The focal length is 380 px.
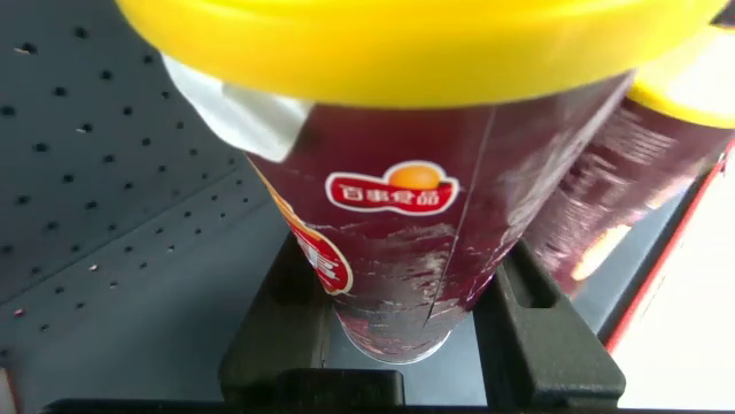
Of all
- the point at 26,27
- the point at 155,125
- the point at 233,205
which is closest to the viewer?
the point at 26,27

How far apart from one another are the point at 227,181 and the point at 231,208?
2.9 centimetres

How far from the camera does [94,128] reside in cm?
21.6

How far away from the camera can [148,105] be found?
23.1 cm

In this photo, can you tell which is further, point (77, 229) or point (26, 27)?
point (77, 229)

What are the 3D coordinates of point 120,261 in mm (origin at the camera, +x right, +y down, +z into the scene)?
(-183, 37, 277)

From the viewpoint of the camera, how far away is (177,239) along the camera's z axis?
30.4cm

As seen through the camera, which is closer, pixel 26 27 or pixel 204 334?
pixel 26 27

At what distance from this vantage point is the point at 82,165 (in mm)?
222

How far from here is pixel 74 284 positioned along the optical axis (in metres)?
0.26

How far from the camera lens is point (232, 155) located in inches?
11.79

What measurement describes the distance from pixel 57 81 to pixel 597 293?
40.2cm

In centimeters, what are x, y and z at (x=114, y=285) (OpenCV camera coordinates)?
(-19.3, 5.6, 28.4)

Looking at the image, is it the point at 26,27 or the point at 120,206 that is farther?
the point at 120,206

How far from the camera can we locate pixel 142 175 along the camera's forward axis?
254 millimetres

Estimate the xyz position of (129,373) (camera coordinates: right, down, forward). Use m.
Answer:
(-0.164, 0.111, 0.256)

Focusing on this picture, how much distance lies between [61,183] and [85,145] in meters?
0.03

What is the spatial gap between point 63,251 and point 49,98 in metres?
0.10

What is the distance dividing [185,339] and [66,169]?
13.8 cm

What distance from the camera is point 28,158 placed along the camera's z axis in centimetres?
20.0

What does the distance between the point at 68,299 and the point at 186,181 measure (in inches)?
4.54

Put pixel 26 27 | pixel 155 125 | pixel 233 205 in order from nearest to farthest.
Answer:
pixel 26 27 < pixel 155 125 < pixel 233 205

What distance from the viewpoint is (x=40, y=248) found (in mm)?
231
